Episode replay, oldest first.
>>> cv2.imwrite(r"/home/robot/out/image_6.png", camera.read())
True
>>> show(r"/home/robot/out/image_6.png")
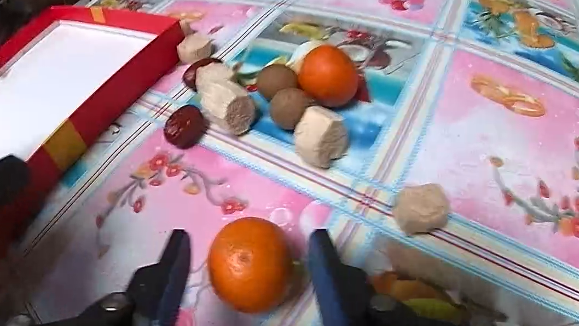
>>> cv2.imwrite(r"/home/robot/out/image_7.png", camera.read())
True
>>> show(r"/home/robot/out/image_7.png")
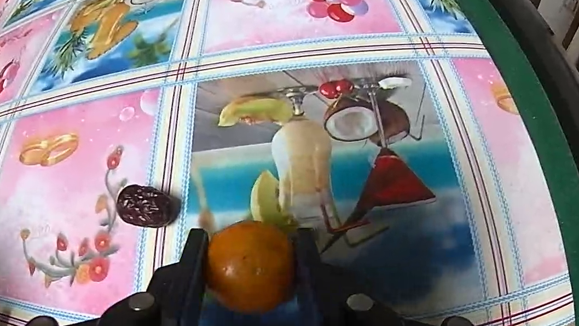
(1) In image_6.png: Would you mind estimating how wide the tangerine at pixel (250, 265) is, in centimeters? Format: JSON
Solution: {"value_cm": 3.1}
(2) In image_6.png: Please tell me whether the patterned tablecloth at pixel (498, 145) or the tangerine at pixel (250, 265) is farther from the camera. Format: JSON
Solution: {"value": "patterned tablecloth"}
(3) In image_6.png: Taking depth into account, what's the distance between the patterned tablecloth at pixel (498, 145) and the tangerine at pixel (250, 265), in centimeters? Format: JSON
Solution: {"value_cm": 14.2}
